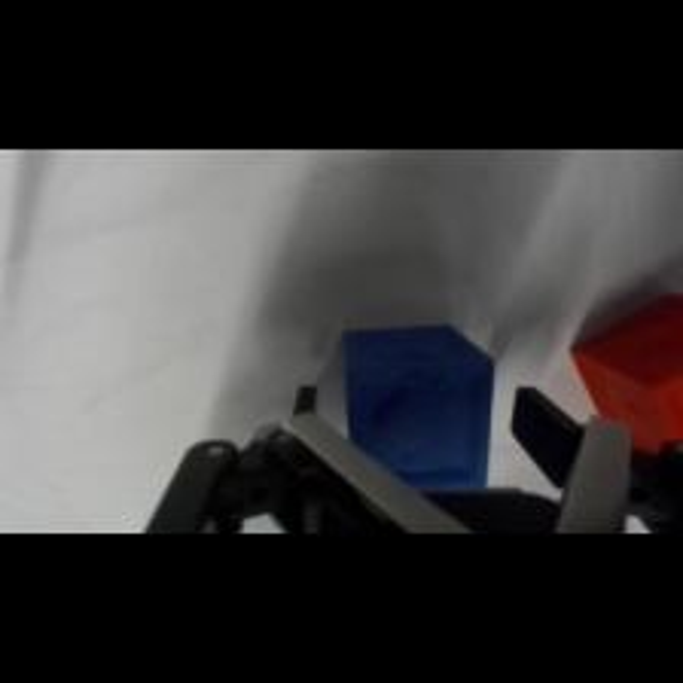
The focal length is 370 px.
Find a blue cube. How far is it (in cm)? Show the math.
Location: (419, 400)
Edges: (349, 408), (489, 408)
Size in pixels = 489 − 349 = 140 px
Physical size ≈ 5.4 cm
Distance from the camera = focal length × physical size ÷ size in pixels = 370 × 5.4 ÷ 140 = 14.3 cm
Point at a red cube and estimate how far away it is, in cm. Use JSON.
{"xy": [632, 370], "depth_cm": 15.2}
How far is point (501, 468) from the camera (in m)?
0.20
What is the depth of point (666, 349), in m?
0.15
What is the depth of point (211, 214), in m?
0.17
